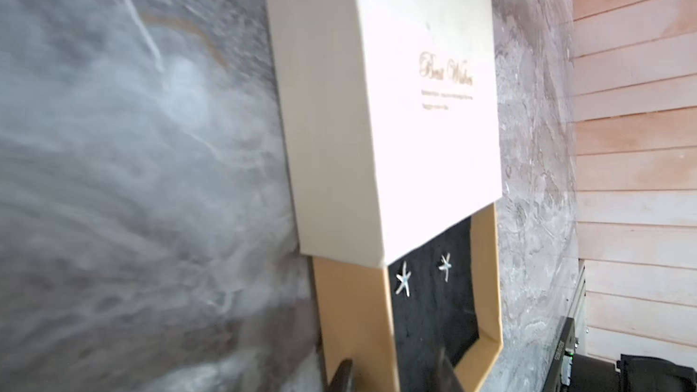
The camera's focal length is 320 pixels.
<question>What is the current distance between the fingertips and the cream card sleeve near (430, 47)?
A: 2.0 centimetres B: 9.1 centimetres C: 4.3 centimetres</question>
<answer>B</answer>
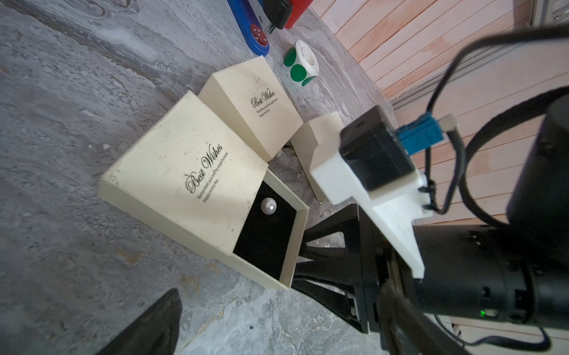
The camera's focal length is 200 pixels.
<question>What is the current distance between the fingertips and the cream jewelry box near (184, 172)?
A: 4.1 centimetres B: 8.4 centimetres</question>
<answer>B</answer>
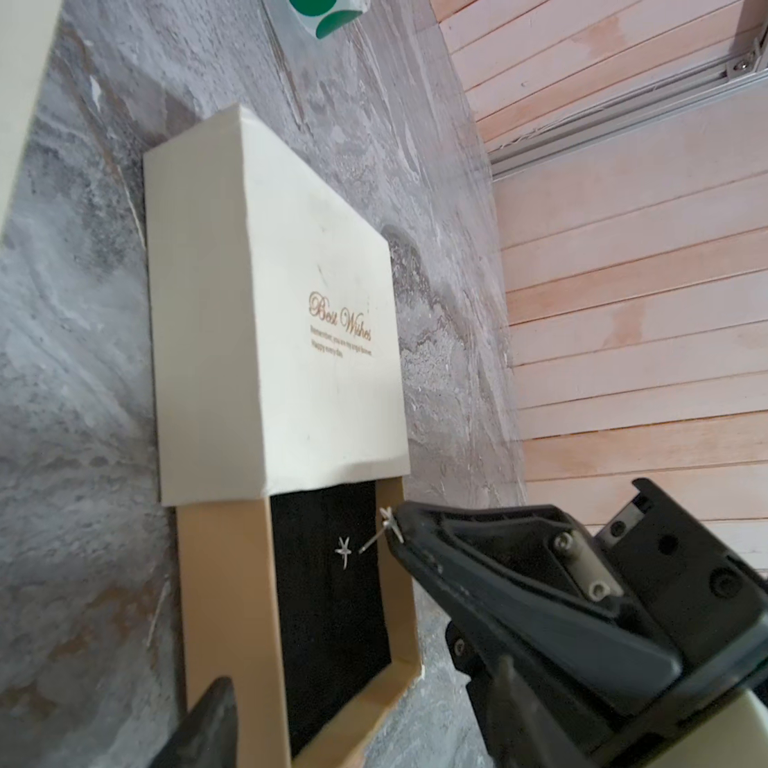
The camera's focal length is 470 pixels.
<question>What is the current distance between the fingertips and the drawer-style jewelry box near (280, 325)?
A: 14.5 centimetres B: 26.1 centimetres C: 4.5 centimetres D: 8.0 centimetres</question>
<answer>D</answer>
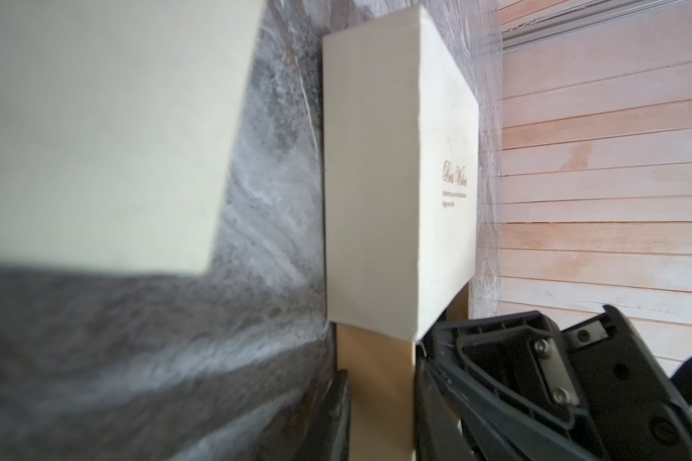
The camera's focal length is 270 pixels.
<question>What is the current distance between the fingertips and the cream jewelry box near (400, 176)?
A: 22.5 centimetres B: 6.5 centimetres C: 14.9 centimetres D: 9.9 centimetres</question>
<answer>B</answer>
